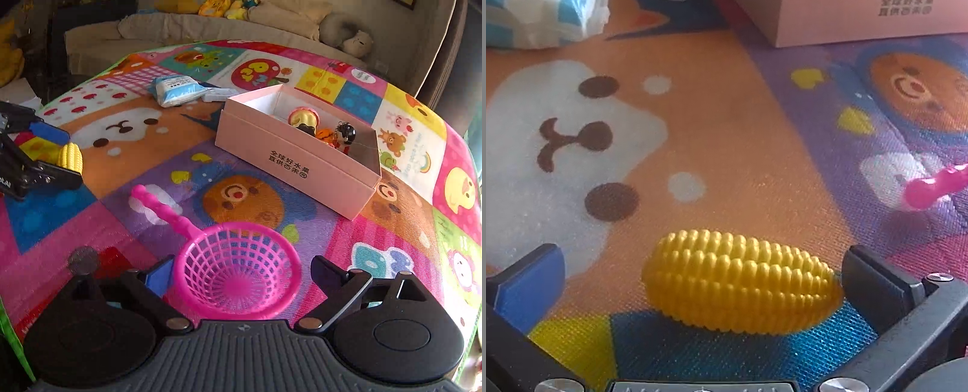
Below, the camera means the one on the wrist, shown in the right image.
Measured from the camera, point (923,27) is 318 millimeters away.
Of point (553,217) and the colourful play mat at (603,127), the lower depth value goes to point (553,217).
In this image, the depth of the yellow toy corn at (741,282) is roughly 131 millimeters.
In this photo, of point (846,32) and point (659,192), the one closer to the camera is point (659,192).
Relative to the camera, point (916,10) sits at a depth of 304 millimeters.
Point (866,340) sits 162 millimeters from the camera.
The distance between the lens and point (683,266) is 133 millimeters.
